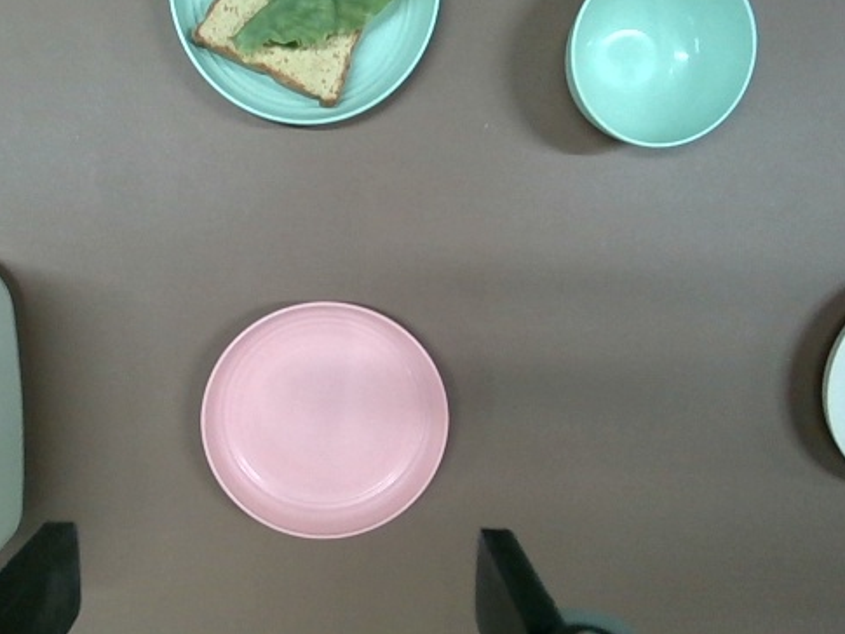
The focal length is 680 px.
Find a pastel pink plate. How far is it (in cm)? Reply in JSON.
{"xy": [324, 418], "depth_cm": 56.2}
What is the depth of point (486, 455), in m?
0.58
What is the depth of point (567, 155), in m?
0.54
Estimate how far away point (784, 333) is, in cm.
56.8
